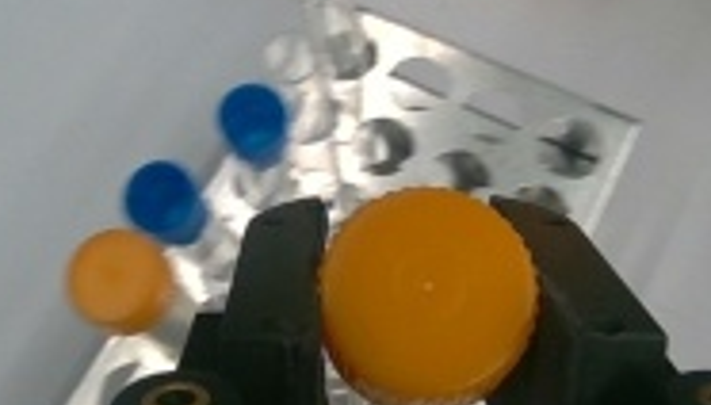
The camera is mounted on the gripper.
The distance from the camera to point (353, 131) comes out to 23.8 cm.
In this image, the depth of point (632, 177) is roughly 31.2 cm.
Measured from the camera, the farther of point (368, 124) and point (483, 292) is point (368, 124).
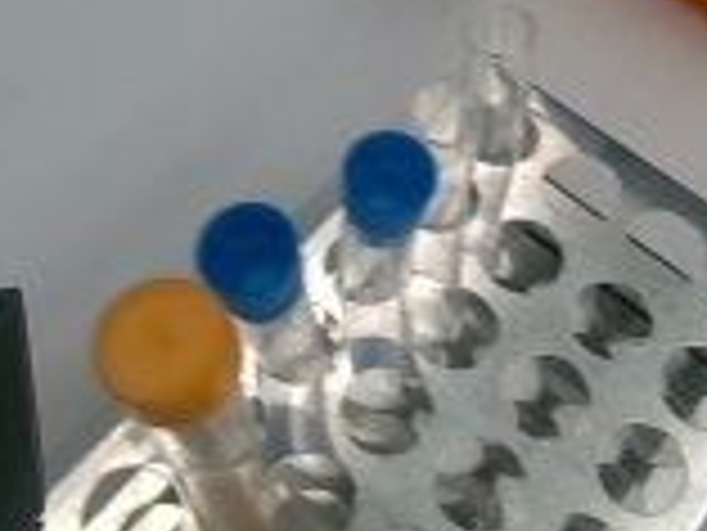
The distance from the camera to point (132, 177) comes out to 30.3 cm.
In this image, the depth of point (159, 303) is roughly 14.7 cm.
Measured from the camera, the farther of point (38, 56) and point (87, 344) is point (38, 56).
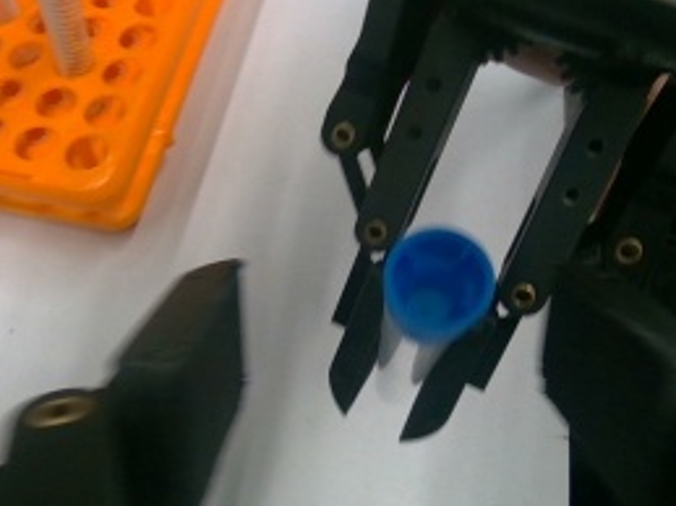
The distance from the camera to point (442, 103) comes out to 11.9 cm.
In this image, the depth of point (32, 356) is roughly 25.0 cm.
Measured from the camera, the farther of point (463, 147) and point (387, 233) is point (463, 147).
